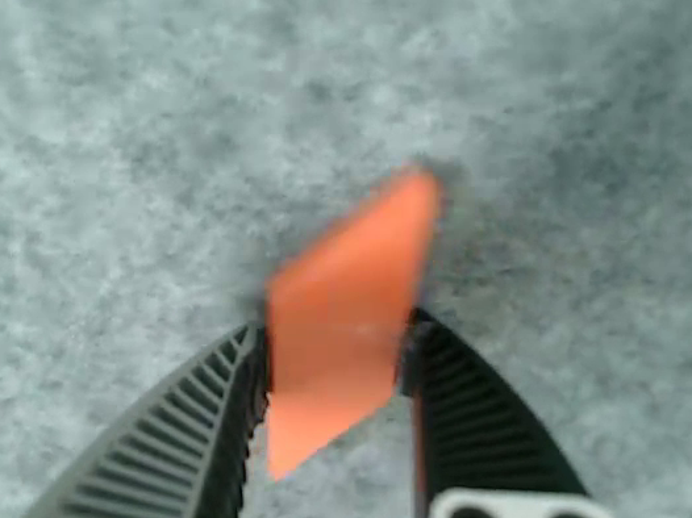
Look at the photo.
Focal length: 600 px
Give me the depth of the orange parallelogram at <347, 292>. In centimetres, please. About 11.4 centimetres.
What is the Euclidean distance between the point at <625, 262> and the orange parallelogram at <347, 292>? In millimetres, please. Best guess: 56 millimetres.
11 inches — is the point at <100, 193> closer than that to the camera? yes
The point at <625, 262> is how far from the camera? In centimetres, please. The camera is 12.2 centimetres from the point at <625, 262>.
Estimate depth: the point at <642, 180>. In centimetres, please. It's about 11.1 centimetres away.
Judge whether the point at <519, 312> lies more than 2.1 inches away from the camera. yes
